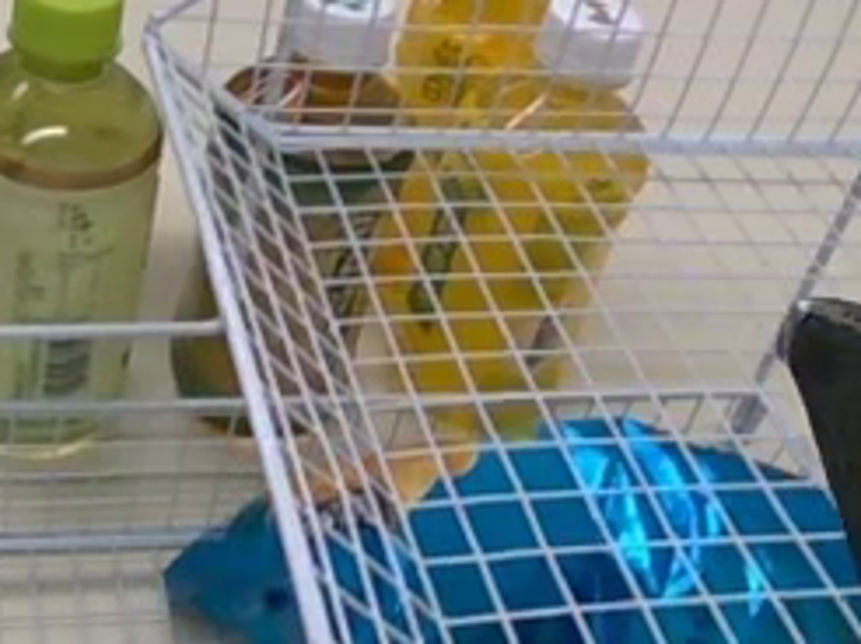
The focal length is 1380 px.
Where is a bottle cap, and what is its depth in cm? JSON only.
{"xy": [64, 26], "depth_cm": 35.6}
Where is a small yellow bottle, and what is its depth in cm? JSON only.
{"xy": [498, 236], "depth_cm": 40.7}
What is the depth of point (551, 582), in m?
0.291
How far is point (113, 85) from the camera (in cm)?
37.7
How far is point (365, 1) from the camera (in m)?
0.374
